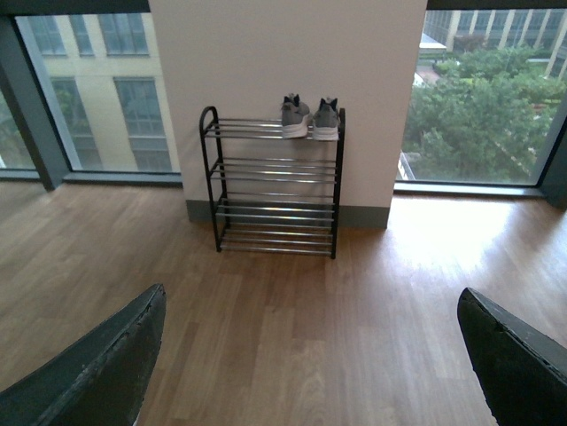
The distance separating the surface at (361, 377) and the surface at (443, 95) is roughly 1338 mm.
Of the surface at (99, 308) and the surface at (55, 111), the one nearer the lens is the surface at (99, 308).
Measured point to point, the surface at (336, 338) and the surface at (513, 118) are 1391 mm apart.
Measured in 3D, the distance from the surface at (55, 111) to the surface at (406, 321) is 1979 mm.
The depth offset of the surface at (513, 118) relative to the surface at (406, 321) is 581 mm.
